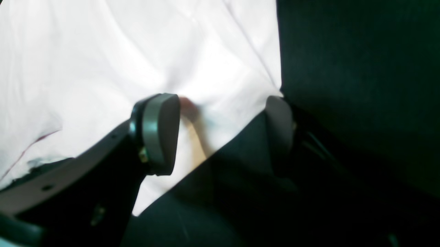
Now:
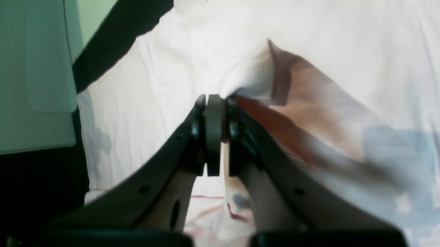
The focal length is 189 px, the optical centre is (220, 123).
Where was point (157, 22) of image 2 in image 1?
out of view
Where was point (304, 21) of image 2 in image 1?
out of view
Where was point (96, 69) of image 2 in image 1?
out of view
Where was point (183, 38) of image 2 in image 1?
out of view
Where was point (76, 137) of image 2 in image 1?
out of view
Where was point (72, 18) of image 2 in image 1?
out of view
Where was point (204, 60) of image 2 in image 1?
out of view
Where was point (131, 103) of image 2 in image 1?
out of view
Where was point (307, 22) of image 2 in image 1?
out of view
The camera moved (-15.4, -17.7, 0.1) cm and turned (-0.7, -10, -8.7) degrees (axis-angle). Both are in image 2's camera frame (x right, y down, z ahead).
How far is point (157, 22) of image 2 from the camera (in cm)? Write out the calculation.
Match in image 1: out of view, so can't triangulate
Depth ≈ 31.2 cm
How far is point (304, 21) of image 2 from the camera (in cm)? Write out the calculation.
Match in image 1: out of view, so can't triangulate
Depth ≈ 18.1 cm
